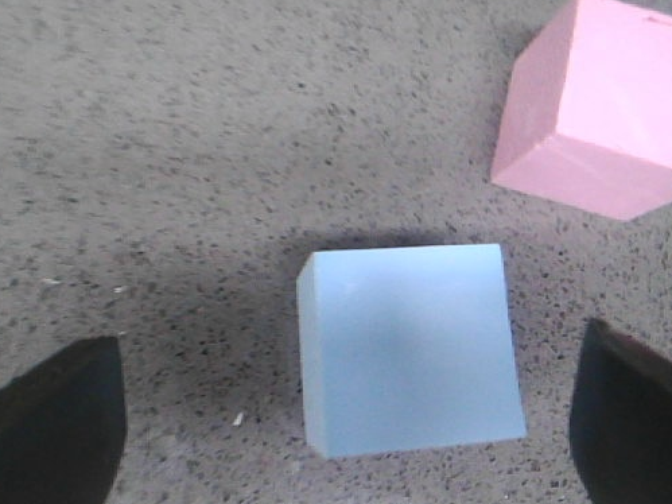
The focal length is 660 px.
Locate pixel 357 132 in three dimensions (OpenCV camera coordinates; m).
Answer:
(0.009, -0.050, 0.277)

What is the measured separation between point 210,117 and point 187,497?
144 mm

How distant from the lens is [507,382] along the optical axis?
0.20 m

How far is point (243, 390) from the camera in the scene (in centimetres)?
25.0

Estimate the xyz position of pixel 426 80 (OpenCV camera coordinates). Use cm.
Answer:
(4.0, -7.5, 28.6)

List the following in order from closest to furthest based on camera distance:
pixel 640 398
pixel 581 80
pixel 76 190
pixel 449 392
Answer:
pixel 640 398, pixel 449 392, pixel 581 80, pixel 76 190

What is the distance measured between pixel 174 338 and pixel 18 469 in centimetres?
17.8

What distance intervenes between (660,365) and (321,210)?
0.628ft

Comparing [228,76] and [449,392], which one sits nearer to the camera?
[449,392]

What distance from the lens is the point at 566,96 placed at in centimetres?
22.5

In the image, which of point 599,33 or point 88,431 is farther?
point 599,33

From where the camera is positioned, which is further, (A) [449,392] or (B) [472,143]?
(B) [472,143]

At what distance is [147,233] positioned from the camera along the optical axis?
0.840ft

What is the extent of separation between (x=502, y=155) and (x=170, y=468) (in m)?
0.18

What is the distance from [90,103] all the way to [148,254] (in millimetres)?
66

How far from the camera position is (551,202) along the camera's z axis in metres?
0.28

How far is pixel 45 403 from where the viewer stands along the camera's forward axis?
78 mm

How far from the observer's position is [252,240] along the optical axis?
261 millimetres

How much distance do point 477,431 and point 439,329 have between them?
1.25 inches

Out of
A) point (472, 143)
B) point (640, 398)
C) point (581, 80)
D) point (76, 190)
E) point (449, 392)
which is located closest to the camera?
point (640, 398)

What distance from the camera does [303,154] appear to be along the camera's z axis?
0.27m

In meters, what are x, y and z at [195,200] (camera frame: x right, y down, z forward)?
(-0.055, -0.021, 0.261)

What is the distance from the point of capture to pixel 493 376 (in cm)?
20.3
